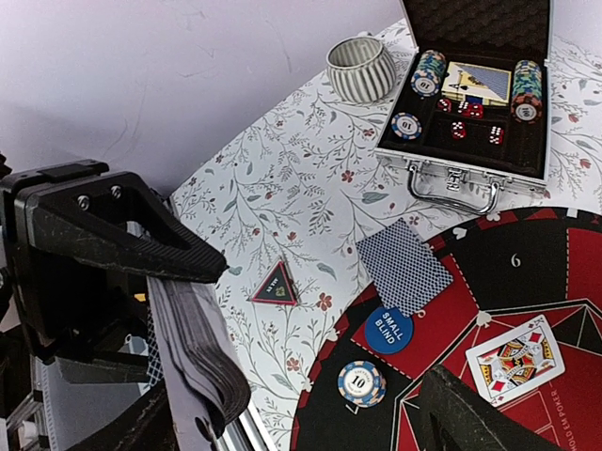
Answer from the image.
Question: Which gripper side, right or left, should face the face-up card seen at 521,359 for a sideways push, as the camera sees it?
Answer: right

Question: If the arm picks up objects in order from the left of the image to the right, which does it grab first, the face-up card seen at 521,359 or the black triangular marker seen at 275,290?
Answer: the black triangular marker

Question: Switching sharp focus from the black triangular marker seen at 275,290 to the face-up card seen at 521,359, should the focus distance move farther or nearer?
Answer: nearer

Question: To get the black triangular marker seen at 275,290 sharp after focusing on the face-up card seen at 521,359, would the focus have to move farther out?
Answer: yes

